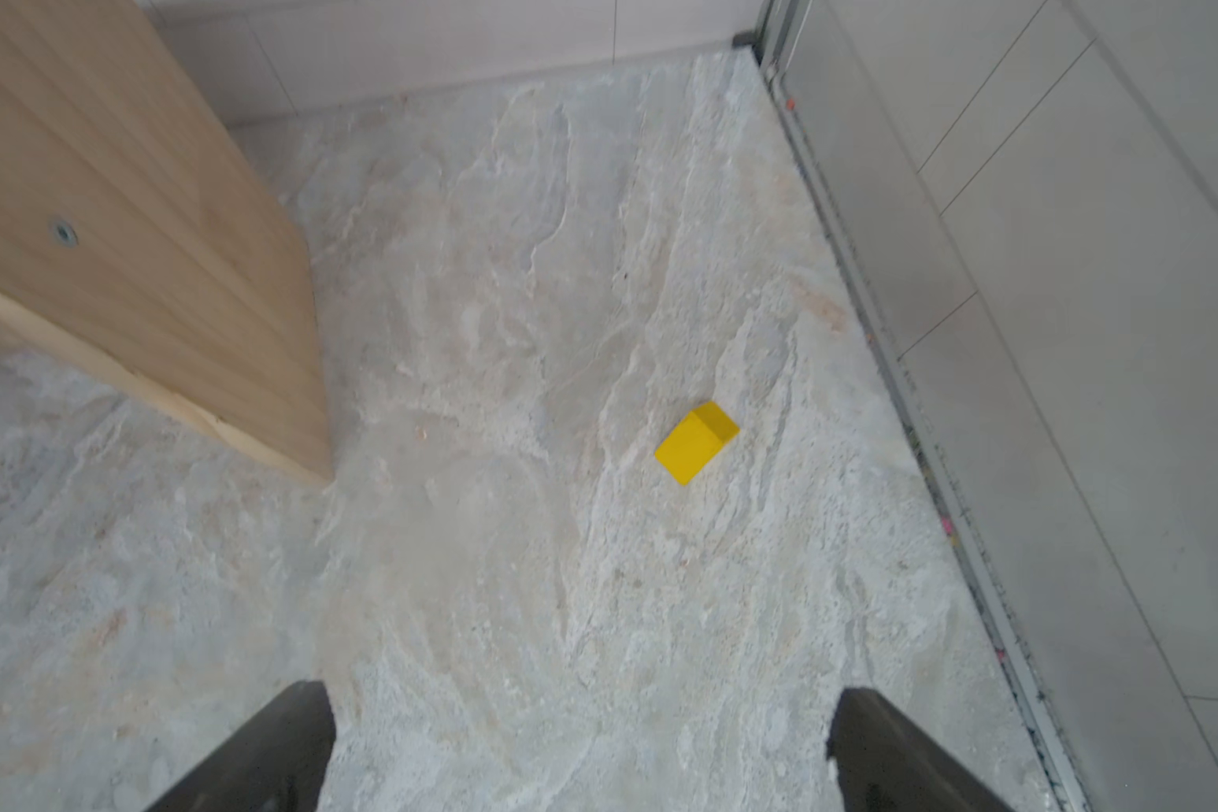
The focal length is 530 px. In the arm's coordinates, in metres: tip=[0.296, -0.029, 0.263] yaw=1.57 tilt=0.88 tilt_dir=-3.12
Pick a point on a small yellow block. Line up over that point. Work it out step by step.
Small yellow block: at (697, 442)
Going straight down, the gripper lands at: (593, 673)
Offset right in the picture ≈ 0.071 m
Offset up in the picture ≈ 0.132 m
Picture right, in the arm's axes = (cos(yaw), sin(yaw)) = (cos(1.57), sin(1.57)) = (0.001, 1.000)
Picture up, in the arm's axes = (-sin(yaw), cos(yaw)) = (-1.000, 0.001)
Move = offset right × picture right + offset up × picture up = 0.071 × (0.001, 1.000) + 0.132 × (-1.000, 0.001) = (-0.132, 0.071) m
Goal = tip + move = (0.296, -0.029) + (-0.132, 0.071) = (0.164, 0.042) m
Length of the move = √((-0.132)² + 0.071²) = 0.150 m
Lined up before the move (within 0.02 m)? 0.150 ≥ 0.02, so no
